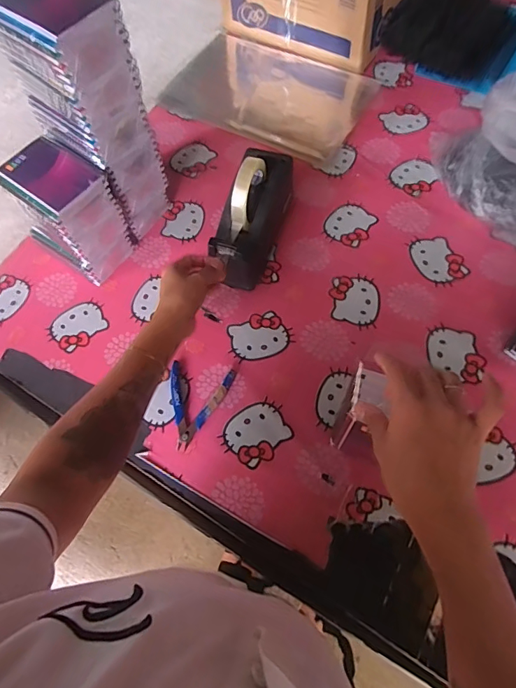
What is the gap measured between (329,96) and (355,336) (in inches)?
23.39

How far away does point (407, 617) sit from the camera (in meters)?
0.50

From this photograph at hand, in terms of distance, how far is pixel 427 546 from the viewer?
333 mm

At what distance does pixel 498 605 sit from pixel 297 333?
15.49 inches

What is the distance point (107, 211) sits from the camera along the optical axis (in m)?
0.61

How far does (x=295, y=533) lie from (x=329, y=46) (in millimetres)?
888

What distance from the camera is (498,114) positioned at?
0.64 metres

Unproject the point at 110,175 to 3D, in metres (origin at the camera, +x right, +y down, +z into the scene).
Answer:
(-0.202, -0.232, 0.587)

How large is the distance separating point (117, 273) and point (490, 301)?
573mm

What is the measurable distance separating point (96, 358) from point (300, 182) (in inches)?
17.78

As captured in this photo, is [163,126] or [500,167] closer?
[500,167]

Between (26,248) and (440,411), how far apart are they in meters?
0.68

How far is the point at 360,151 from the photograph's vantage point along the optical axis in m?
0.80

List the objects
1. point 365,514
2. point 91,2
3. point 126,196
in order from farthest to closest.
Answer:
1. point 126,196
2. point 365,514
3. point 91,2

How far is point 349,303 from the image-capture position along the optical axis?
66.0 cm

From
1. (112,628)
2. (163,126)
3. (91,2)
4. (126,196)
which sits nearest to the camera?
(112,628)

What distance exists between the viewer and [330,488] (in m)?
0.56

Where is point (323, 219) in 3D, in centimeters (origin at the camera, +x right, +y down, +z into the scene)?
(10.8, -20.9, 72.9)

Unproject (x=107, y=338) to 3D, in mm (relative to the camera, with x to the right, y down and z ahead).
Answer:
(-227, -10, 655)

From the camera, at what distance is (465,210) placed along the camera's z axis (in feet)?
2.35

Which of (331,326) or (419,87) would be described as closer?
(331,326)

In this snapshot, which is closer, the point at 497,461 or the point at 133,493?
the point at 497,461

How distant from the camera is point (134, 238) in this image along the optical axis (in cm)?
71.4
